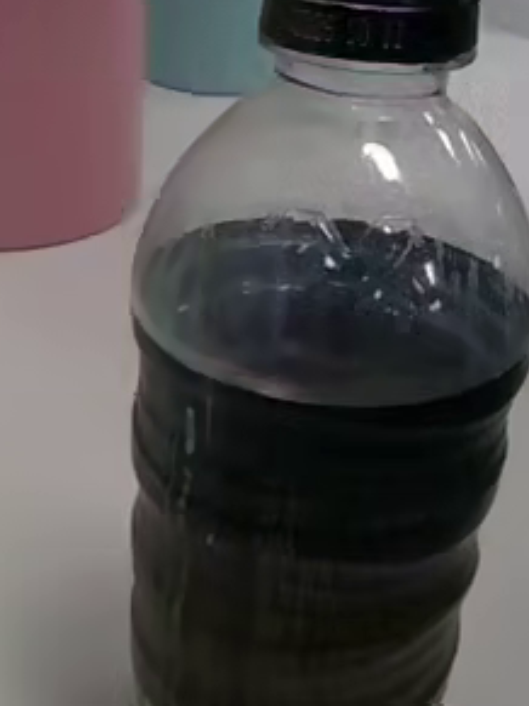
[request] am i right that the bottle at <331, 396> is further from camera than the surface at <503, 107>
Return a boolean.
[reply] false
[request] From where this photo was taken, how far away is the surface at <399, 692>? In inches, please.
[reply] 7.0 inches
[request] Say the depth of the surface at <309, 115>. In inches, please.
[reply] 5.6 inches
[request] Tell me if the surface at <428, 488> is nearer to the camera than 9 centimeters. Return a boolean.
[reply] false
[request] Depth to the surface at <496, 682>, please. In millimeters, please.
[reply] 245 millimeters
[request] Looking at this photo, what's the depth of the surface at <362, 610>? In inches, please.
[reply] 6.3 inches
